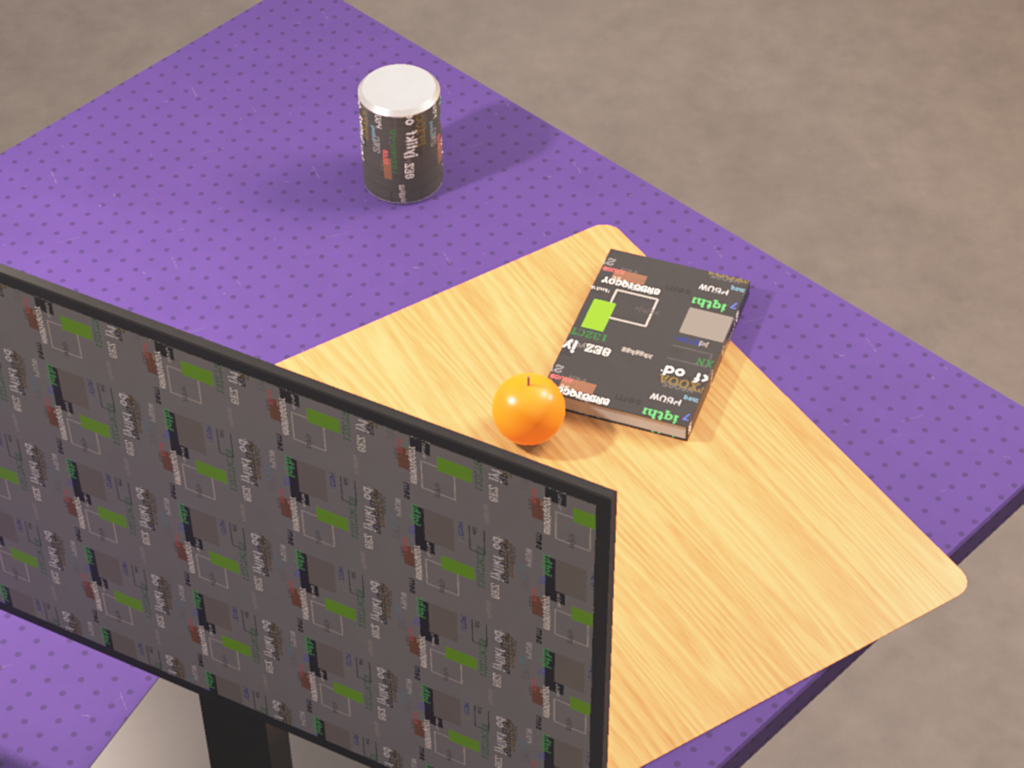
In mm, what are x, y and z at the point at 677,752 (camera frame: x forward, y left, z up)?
(1754, -122, -272)

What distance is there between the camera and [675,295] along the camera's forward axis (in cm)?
207.3

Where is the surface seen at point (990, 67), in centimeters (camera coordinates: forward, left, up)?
(379.3, -76.4, 50.5)

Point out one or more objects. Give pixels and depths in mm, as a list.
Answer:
- book (648, 343): 2031 mm

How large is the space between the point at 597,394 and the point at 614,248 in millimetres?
203

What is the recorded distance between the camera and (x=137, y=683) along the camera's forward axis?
5.914ft

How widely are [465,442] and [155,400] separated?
0.22 meters

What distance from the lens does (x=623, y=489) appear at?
1.94 meters

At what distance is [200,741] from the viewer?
5.748 feet

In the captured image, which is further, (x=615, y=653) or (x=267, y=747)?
(x=615, y=653)

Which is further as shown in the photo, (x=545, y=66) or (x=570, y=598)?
(x=545, y=66)

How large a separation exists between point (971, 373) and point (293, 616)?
1956mm

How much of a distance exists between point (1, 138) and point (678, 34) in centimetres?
109.2

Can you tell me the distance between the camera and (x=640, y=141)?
3.67 meters

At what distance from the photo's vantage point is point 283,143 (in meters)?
2.25

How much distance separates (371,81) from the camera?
2.14m

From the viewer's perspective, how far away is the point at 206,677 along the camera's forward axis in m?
1.63

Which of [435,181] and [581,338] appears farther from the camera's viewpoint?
[435,181]
